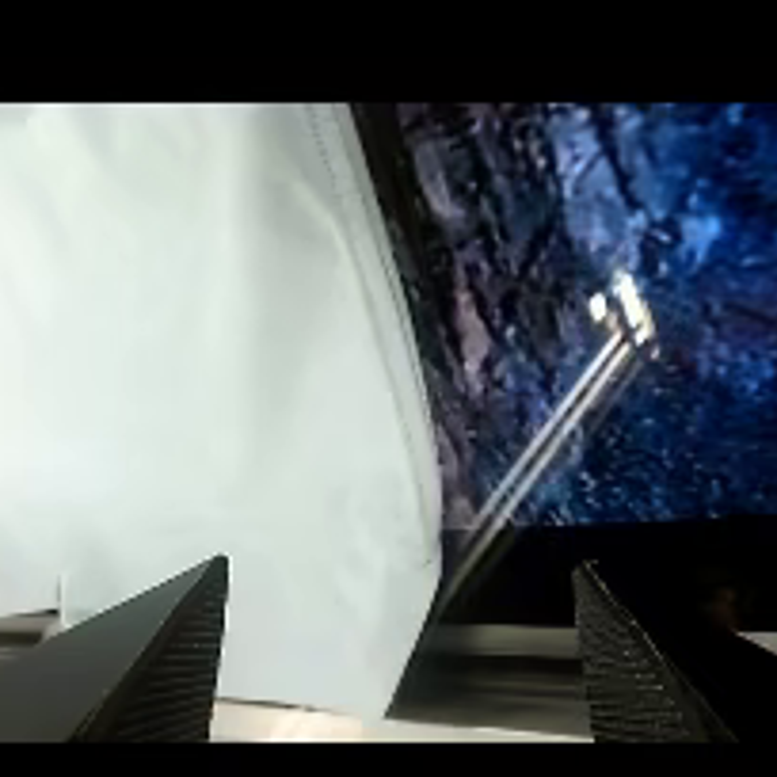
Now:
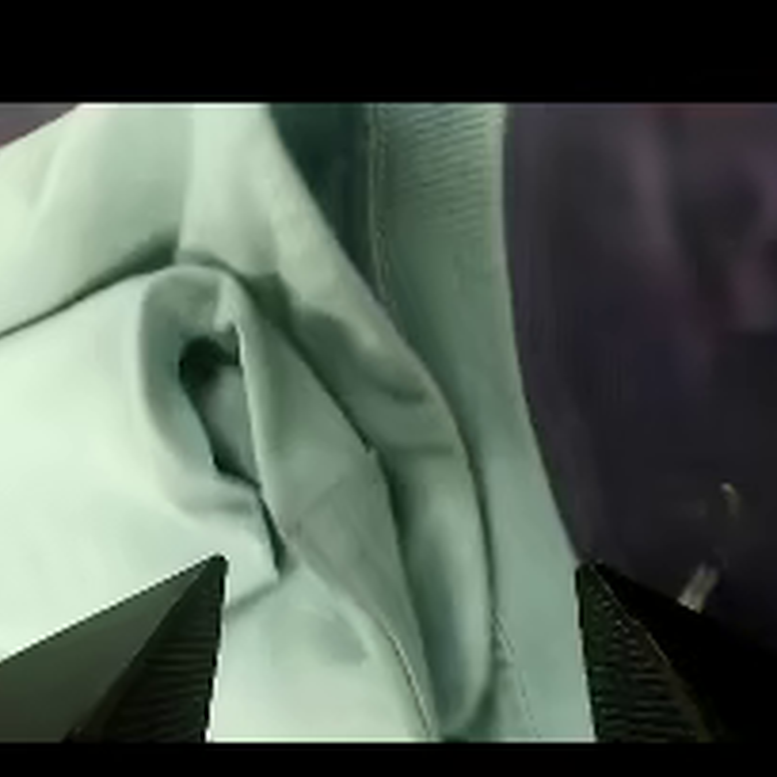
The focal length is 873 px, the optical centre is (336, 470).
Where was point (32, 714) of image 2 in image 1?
on the gripper
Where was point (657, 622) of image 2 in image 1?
on the gripper
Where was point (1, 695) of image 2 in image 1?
on the gripper
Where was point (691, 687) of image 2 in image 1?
on the gripper
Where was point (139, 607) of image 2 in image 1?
on the gripper
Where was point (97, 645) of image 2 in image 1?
on the gripper
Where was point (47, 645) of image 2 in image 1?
on the gripper
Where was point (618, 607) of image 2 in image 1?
on the gripper
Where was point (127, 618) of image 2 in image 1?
on the gripper
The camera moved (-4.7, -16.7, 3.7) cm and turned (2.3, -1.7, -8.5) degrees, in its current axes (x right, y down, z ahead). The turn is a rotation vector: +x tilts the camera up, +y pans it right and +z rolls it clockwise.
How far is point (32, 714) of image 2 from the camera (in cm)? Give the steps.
Match in image 1: it moves with the camera, so can't triangulate
Depth by eye ≈ 10.8 cm
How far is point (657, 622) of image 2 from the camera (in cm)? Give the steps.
Match in image 1: it moves with the camera, so can't triangulate
Depth by eye ≈ 13.2 cm
